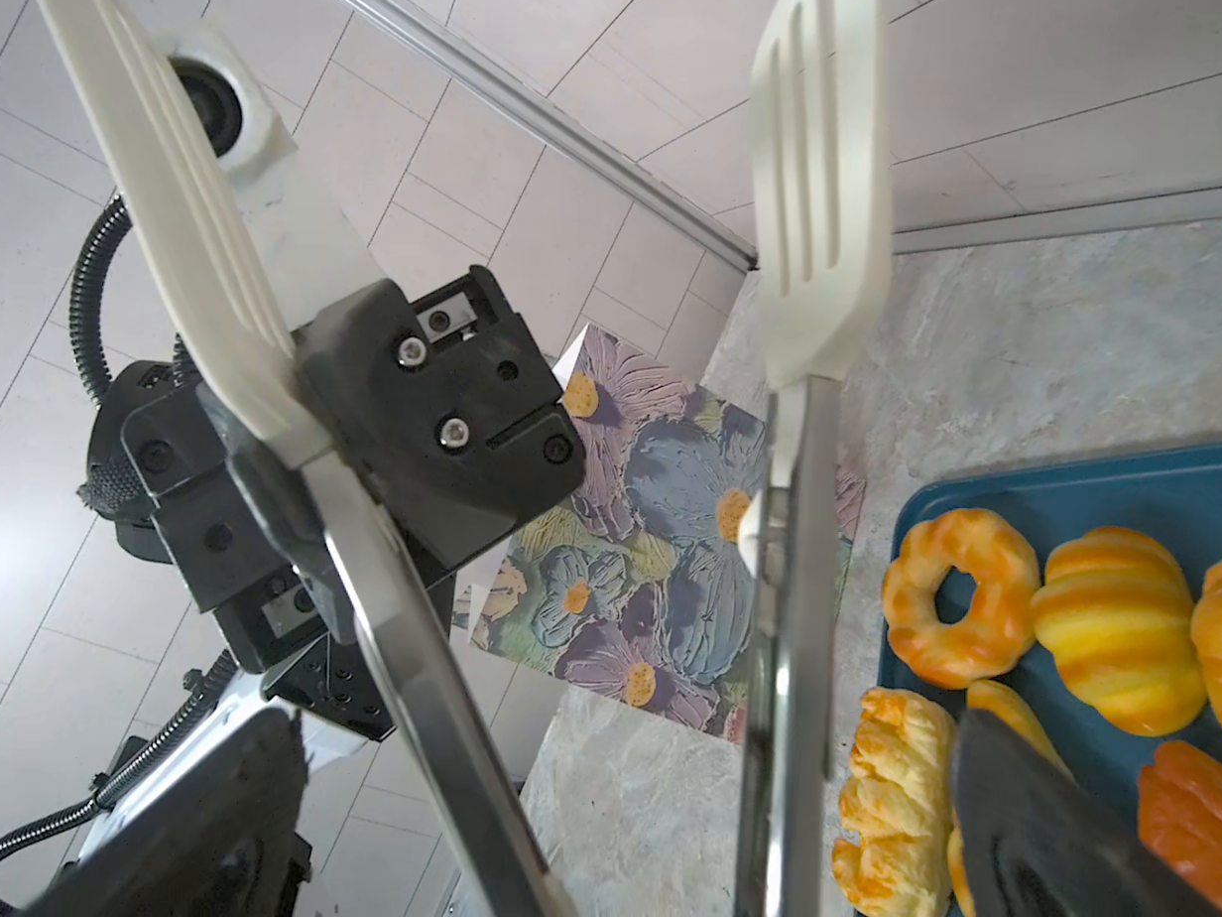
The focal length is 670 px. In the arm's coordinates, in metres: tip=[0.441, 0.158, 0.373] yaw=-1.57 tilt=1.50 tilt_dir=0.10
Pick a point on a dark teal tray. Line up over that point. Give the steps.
Dark teal tray: pixel (1184, 458)
Going straight down, the gripper lands: below the image
Gap right in the image ≈ 0.069 m
Gap up in the image ≈ 0.216 m
Image right, in the arm's axes = (cos(yaw), sin(yaw)) = (cos(-1.57), sin(-1.57)) = (0.001, -1.000)
Image up, in the arm's axes = (-sin(yaw), cos(yaw)) = (1.000, 0.001)
Move = gap right * image right + gap up * image up = 0.069 * (0.001, -1.000) + 0.216 * (1.000, 0.001) = (0.216, -0.069) m
Target = tip + move = (0.441, 0.158) + (0.216, -0.069) = (0.657, 0.089) m
Length of the move = sqrt(0.216^2 + (-0.069)^2) = 0.227 m
Lined up to begin with (within 0.02 m)? 0.227 >= 0.02, so no
